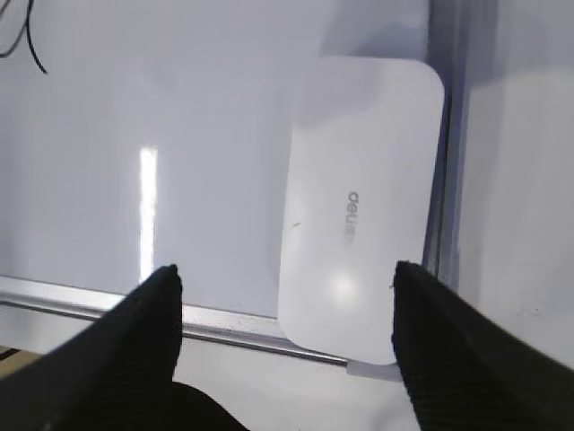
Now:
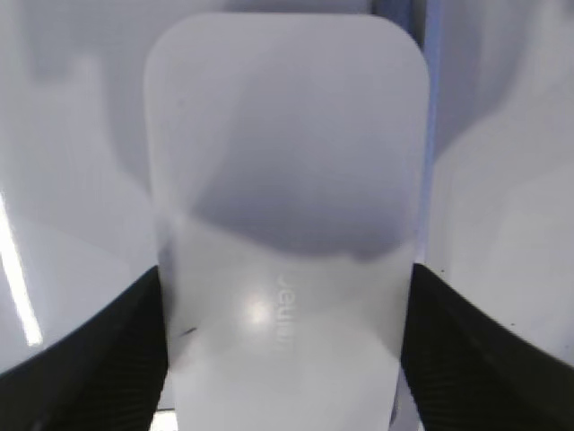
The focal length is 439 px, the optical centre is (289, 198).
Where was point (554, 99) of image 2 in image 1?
[558, 135]
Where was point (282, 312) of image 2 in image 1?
[350, 218]
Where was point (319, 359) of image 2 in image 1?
[367, 258]
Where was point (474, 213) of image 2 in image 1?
[501, 212]
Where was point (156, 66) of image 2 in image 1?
[306, 81]
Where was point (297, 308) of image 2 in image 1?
[356, 219]
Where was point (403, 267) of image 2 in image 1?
[422, 202]
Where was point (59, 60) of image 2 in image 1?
[259, 89]
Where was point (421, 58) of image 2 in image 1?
[441, 84]
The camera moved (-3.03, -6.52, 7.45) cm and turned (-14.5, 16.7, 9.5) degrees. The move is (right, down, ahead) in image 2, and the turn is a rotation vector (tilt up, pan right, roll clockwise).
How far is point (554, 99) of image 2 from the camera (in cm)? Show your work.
Same point in image 1: (558, 135)
Lens distortion: small
Without the rotation = (558, 135) rotated by (14.5, -16.7, -9.5) degrees = (397, -3)
Disparity in x = 397 - 554 = -157 px
Pixels from centre = 397 - 289 = 108 px
Depth = (focal length * move right - pixels from centre * move ahead) / disparity = (439 * (-3.03) - 108 * 7.45) / (-157) = (-1330.17 - 804.6) / (-157) = -2134.77 / (-157) = 13.6 cm
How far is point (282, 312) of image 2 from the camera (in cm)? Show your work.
Same point in image 1: (350, 218)
Lens distortion: small
Without the rotation = (350, 218) rotated by (14.5, -16.7, -9.5) degrees = (214, 105)
Disparity in y = 105 - 312 = -207 px
Pixels from centre = 105 - 198 = -93 px
Depth = (focal length * move down - pixels from centre * move ahead) / disparity = (439 * (-6.52) - (-93) * 7.45) / (-207) = (-2862.28 - (-692.85)) / (-207) = -2169.43 / (-207) = 10.5 cm
